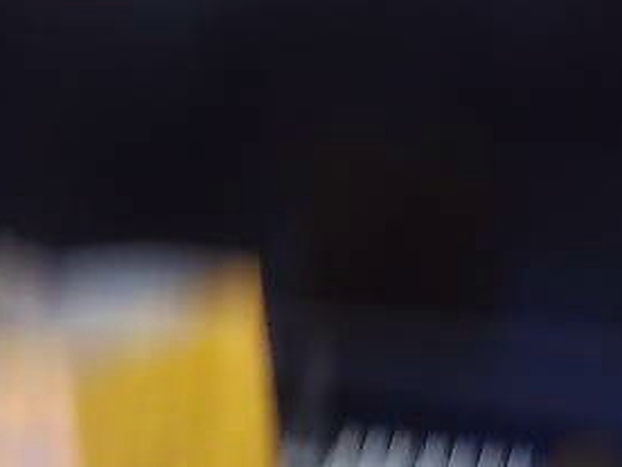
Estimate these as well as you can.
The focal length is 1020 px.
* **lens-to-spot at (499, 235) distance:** 23.9 inches
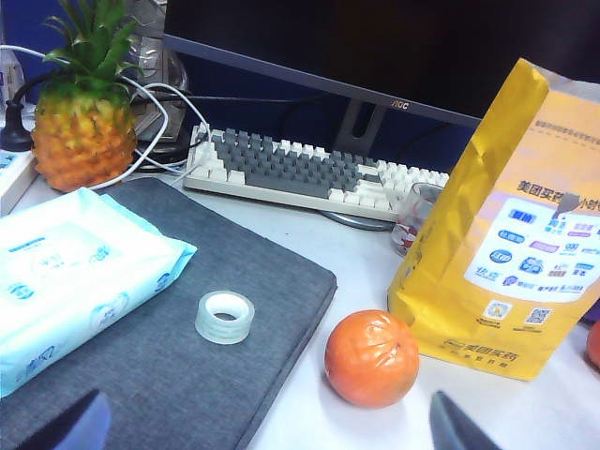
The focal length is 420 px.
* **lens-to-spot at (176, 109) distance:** 22.2 inches
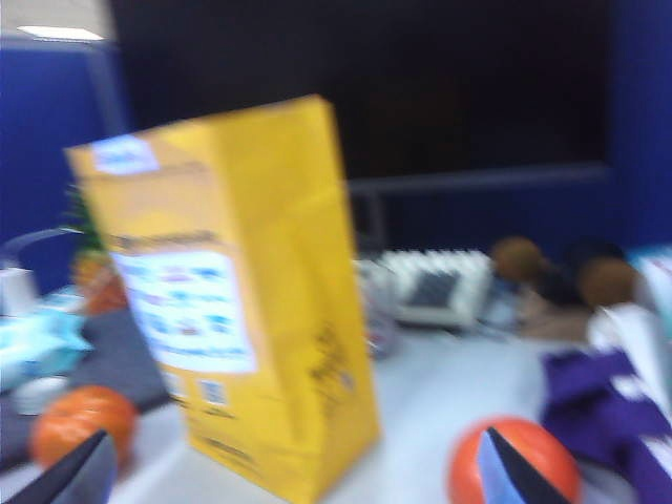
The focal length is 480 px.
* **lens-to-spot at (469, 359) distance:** 19.8 inches
